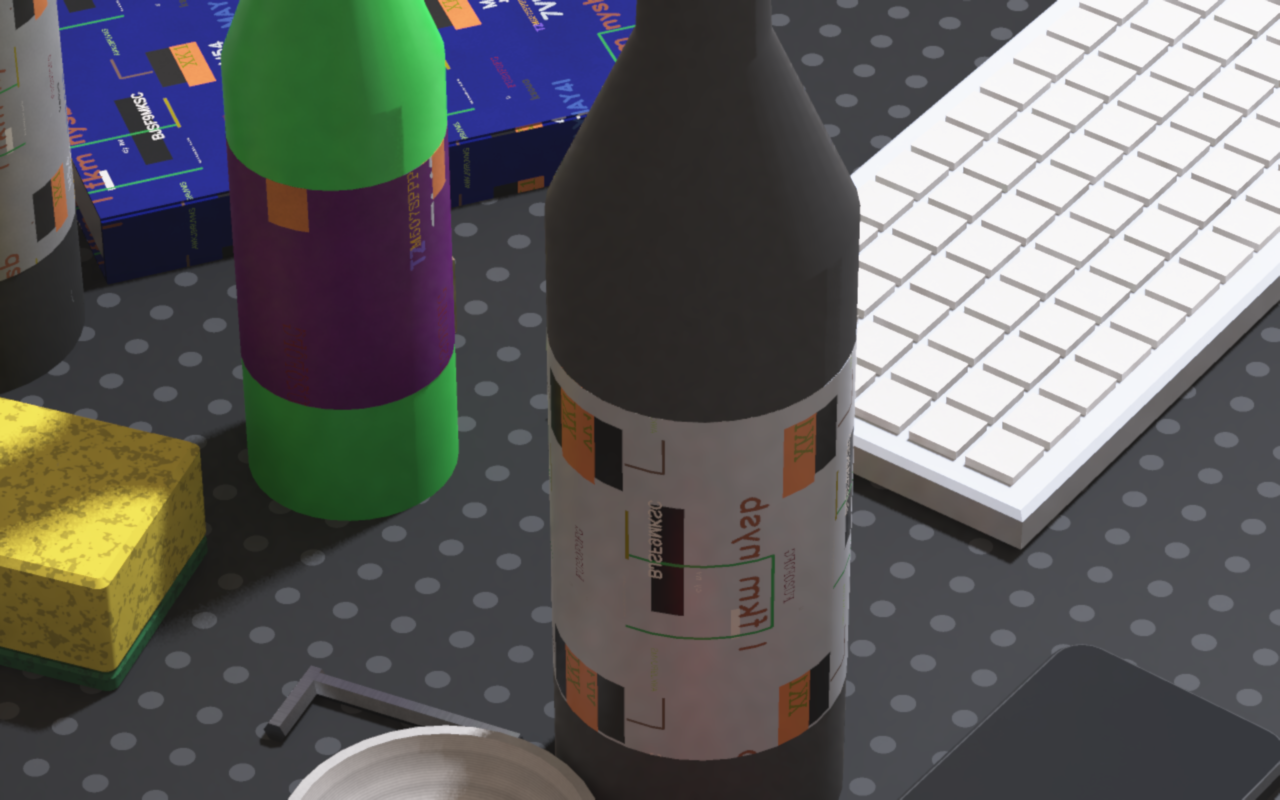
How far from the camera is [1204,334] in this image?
1413mm

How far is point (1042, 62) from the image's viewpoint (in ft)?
4.968

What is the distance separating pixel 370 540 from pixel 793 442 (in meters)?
0.218

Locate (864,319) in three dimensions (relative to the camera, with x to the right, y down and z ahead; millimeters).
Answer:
(65, -23, 1419)

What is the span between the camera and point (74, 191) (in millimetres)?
1485

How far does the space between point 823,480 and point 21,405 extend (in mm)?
265

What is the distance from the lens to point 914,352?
1402mm

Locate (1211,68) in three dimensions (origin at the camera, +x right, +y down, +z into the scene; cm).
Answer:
(17.7, -10.3, 151.1)

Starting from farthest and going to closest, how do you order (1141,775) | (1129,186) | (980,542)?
1. (1129,186)
2. (980,542)
3. (1141,775)

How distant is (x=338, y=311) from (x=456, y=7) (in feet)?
0.744

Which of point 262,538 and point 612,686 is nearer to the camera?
point 612,686

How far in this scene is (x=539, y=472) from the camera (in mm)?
1387

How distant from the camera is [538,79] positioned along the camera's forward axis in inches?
58.90

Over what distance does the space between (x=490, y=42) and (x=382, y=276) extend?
208 millimetres

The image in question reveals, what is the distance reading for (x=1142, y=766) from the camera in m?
1.280

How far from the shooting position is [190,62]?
150.4cm

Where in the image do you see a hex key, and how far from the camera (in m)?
(362, 702), 1.306 m

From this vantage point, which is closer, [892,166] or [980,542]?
[980,542]
